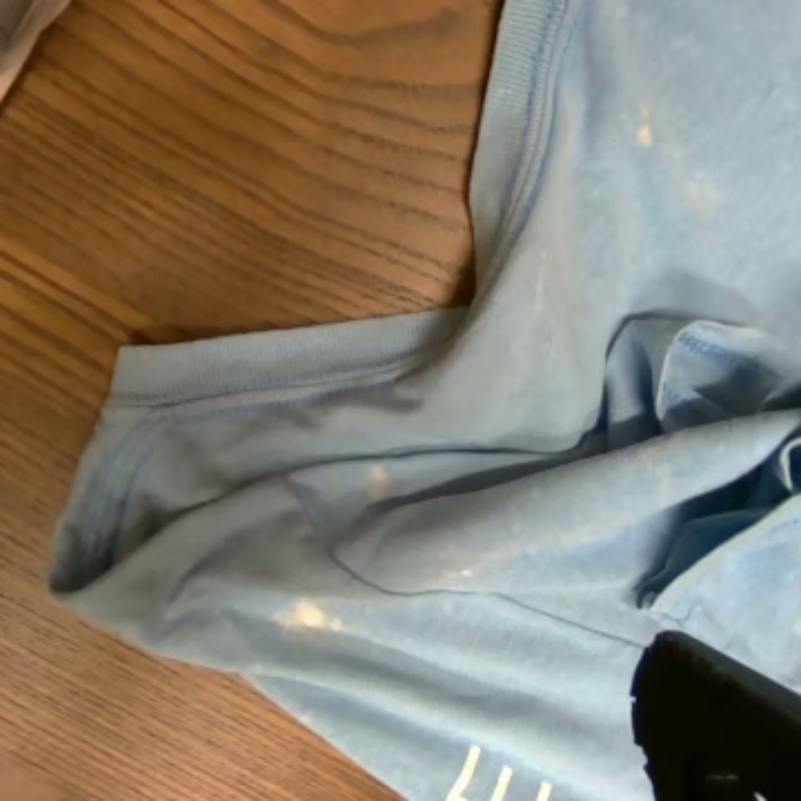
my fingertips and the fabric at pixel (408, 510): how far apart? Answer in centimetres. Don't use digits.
Thirteen centimetres
